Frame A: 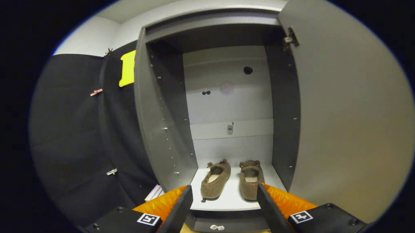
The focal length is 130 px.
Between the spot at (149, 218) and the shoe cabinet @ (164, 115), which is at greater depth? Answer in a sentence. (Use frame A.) The shoe cabinet @ (164, 115) is the more distant one.
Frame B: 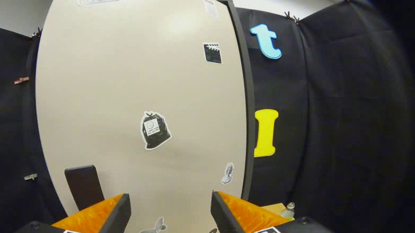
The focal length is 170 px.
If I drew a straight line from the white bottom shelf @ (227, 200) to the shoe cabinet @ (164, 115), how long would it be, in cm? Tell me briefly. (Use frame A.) Best guess: 33.0 cm.
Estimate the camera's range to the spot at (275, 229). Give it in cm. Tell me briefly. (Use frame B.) Around 7.3 cm.
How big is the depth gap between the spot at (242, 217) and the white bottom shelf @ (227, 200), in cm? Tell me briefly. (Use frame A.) 7.2 cm farther.
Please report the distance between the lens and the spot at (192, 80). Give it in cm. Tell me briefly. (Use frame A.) Approximately 52.6 cm.
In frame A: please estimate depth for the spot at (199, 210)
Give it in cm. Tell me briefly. Depth: 43.8 cm.
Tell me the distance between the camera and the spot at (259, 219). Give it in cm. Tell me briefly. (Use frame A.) Roughly 33.7 cm from the viewpoint.
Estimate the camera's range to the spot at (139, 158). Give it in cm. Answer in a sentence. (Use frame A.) Its depth is about 72.2 cm.
